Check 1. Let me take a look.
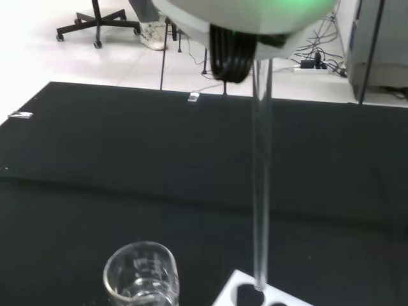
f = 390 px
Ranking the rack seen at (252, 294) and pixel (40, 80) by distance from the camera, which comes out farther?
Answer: pixel (40, 80)
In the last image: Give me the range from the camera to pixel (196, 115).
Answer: around 0.78 m
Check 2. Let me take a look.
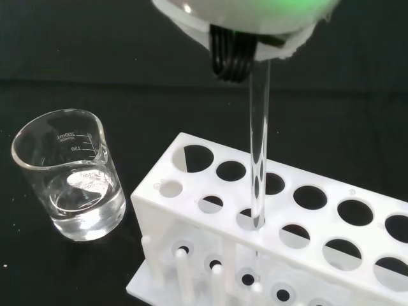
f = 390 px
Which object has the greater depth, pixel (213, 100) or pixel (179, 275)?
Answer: pixel (213, 100)
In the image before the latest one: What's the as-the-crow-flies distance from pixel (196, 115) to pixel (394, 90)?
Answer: around 1.82 m
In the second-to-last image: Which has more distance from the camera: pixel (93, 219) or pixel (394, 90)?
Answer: pixel (394, 90)
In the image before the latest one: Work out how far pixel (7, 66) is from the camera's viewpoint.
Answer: around 2.61 m
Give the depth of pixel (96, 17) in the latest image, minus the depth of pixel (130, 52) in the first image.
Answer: -2.12 m
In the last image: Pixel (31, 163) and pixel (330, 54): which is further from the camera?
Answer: pixel (330, 54)
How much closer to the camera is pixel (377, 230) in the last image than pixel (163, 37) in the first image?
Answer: 2.58 m
